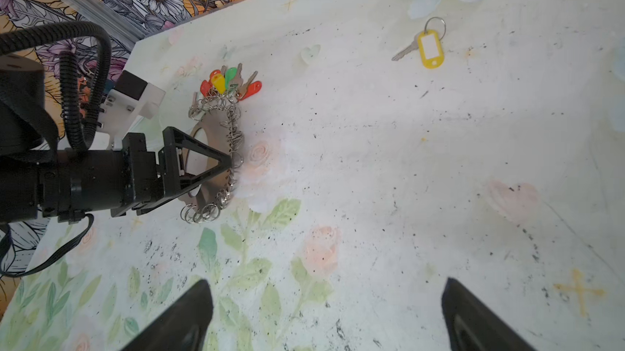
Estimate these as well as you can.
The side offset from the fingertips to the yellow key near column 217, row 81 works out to 19.1 cm left.
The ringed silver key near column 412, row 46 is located 28.4 cm from the end effector's fingertips.
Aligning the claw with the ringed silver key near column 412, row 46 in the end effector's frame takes 10.8 cm right and 6.1 cm up.
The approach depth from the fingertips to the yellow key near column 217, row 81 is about 39.0 cm.
